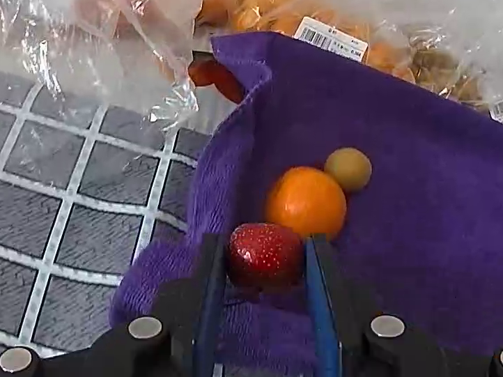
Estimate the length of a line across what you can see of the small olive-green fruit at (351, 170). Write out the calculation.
Real size ~ 2.7 cm
Edge pixels: (334, 152), (366, 185)
Size in pixels = sqrt((366 - 334)**2 + (185 - 152)**2) = 46 px
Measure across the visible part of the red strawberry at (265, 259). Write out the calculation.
Real size ~ 1.9 cm
Edge pixels: (265, 223), (265, 291)
Size in pixels = 291 - 223 = 68 px
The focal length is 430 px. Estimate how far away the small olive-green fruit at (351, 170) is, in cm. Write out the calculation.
Distance = focal length * real size / size in pixels = 430 * 2.7 / 46 = 25.2 cm
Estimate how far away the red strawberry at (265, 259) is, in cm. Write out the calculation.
Distance = focal length * real size / size in pixels = 430 * 1.9 / 68 = 12.0 cm
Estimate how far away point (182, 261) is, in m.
0.147
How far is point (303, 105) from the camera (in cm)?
29.0
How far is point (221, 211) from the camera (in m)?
0.178
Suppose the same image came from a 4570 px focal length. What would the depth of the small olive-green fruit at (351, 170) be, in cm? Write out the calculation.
Distance = focal length * real size / size in pixels = 4570 * 2.7 / 46 = 268.2 cm
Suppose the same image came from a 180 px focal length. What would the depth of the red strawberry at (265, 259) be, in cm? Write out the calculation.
Distance = focal length * real size / size in pixels = 180 * 1.9 / 68 = 5.0 cm
